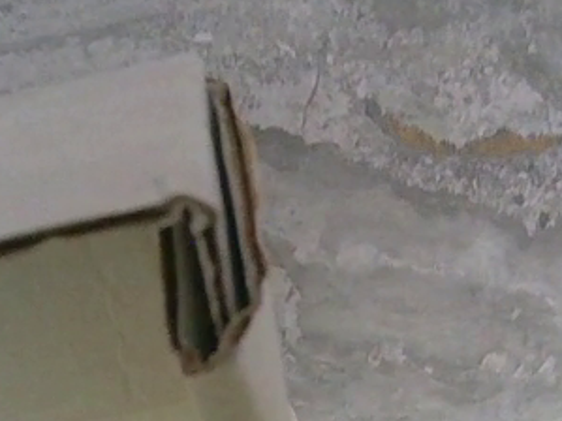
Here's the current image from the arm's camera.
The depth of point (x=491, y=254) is 146 mm.
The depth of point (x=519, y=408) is 150 mm.
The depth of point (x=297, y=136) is 140 mm.
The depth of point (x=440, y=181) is 143 mm.
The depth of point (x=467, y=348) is 148 mm.
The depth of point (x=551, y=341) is 149 mm.
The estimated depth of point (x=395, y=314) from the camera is 146 mm.
